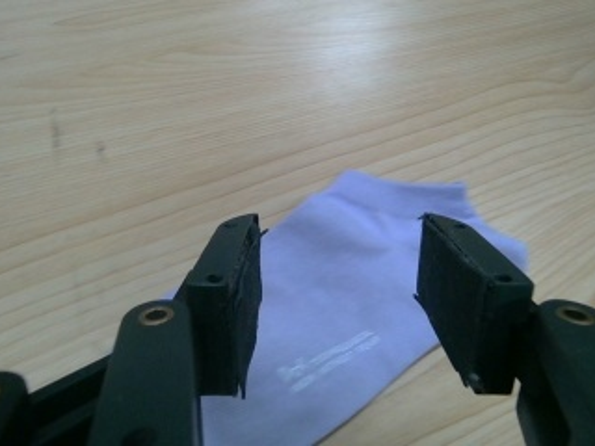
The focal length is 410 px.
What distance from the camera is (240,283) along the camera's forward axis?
0.079 meters

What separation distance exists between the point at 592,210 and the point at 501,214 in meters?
0.051

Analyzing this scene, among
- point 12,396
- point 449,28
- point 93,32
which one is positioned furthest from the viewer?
point 449,28

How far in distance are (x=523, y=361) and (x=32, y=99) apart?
260 millimetres

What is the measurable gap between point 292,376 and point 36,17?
278mm

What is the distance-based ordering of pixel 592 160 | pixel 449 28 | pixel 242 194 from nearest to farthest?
pixel 242 194, pixel 592 160, pixel 449 28

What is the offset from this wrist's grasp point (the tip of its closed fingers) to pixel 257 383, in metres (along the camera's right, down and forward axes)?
(-0.025, 0.052, 0.036)

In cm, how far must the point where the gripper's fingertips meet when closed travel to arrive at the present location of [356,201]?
8.2

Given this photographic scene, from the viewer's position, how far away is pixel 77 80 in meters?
0.234

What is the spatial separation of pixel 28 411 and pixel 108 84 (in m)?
0.220

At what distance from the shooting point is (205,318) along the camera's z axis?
0.238ft

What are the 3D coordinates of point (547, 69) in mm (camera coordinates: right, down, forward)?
(168, -103, 269)

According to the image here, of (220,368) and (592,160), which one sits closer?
(220,368)

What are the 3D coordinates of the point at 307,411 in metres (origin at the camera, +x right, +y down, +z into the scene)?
(0.004, 0.069, 0.147)

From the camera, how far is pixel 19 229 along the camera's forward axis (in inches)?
7.16

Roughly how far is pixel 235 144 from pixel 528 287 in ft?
0.567

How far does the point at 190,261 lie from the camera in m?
0.179

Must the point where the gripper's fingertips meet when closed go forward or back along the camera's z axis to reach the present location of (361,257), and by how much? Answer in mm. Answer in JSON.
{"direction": "forward", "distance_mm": 65}

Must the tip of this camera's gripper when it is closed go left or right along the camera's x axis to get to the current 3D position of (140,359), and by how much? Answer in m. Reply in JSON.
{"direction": "left", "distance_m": 0.033}

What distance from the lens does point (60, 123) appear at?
0.710ft

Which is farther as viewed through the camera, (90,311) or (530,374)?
(90,311)

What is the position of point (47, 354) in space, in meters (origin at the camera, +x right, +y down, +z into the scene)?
(-0.097, 0.051, 0.155)

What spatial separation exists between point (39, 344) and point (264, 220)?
0.105m

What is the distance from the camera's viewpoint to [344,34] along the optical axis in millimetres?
275

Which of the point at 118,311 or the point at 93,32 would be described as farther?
the point at 93,32

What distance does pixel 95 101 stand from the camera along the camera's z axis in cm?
22.6

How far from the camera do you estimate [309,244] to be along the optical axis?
0.180 metres
